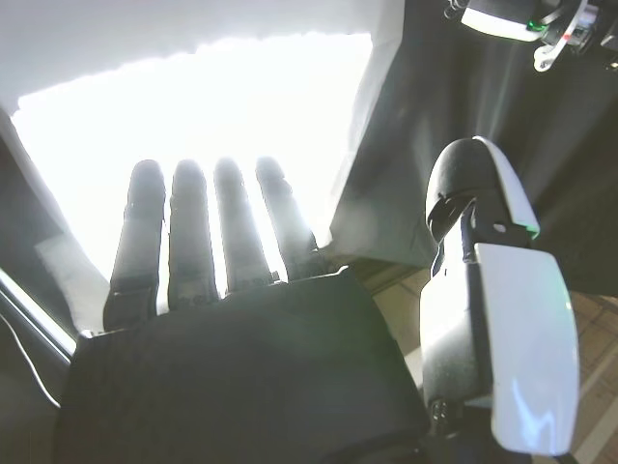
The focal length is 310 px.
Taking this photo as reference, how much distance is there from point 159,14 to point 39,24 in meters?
0.09

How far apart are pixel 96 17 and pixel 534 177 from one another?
0.75m

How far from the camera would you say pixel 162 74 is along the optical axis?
278 mm

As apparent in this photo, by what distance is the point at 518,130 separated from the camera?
564mm

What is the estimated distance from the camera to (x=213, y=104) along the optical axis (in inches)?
12.53

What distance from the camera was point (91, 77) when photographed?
0.821 ft

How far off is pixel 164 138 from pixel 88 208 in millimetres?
119

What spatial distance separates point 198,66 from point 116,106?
0.281 feet

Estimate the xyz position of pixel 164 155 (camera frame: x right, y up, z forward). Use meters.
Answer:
(-0.157, 0.100, 0.325)

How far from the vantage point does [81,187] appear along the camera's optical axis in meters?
0.31

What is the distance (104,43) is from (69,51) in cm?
2.8

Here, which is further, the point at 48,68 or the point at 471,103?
the point at 471,103

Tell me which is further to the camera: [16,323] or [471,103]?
[471,103]

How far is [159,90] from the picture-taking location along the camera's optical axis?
285mm

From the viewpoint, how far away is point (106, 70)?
9.96 inches

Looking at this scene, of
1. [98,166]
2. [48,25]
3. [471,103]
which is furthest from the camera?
[471,103]

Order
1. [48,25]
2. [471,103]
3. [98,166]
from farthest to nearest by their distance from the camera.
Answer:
[471,103], [98,166], [48,25]

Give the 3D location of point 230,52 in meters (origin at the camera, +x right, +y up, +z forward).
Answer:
(-0.080, 0.195, 0.299)

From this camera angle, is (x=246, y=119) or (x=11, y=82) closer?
(x=11, y=82)

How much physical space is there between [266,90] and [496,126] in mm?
456

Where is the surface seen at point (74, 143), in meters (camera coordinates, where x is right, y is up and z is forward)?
(-0.221, 0.098, 0.276)

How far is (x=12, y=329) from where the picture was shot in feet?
0.90

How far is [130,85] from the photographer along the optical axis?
270 mm
